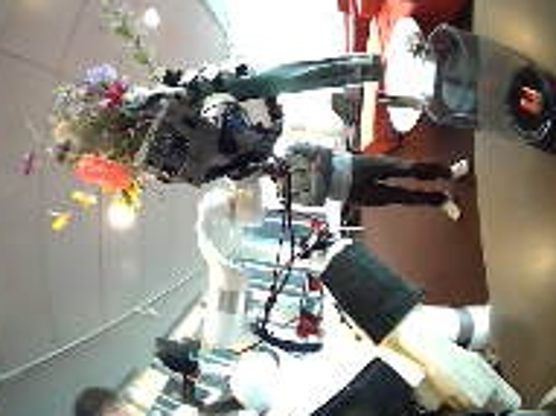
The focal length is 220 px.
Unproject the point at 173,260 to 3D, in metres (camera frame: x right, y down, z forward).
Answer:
(-1.446, 0.766, 2.835)

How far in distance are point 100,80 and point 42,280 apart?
1.803 m

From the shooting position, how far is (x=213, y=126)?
0.689 feet

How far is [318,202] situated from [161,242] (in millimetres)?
2102

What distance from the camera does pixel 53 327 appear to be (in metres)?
1.045

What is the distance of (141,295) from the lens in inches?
85.87

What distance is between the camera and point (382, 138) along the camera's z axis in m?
2.518

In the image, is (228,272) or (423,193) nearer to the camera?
(228,272)

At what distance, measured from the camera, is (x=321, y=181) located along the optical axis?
1.467 meters

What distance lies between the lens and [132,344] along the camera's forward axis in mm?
1991

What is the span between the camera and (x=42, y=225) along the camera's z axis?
3.292 ft

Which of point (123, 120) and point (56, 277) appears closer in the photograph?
point (123, 120)

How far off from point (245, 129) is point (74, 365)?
2.525m

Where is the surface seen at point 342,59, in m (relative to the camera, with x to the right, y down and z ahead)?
(0.075, -0.155, 0.205)

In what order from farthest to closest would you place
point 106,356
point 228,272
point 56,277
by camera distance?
1. point 106,356
2. point 56,277
3. point 228,272

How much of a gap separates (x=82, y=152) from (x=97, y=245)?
1910mm

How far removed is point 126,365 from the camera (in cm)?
186.1

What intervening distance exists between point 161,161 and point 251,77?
0.448 ft

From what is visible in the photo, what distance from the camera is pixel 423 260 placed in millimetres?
1888

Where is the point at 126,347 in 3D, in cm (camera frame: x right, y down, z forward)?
(-163.4, 166.6, 189.0)

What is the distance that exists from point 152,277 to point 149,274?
2.96 inches

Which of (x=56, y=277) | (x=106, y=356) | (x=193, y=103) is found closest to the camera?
(x=193, y=103)

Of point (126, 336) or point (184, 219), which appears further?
point (184, 219)
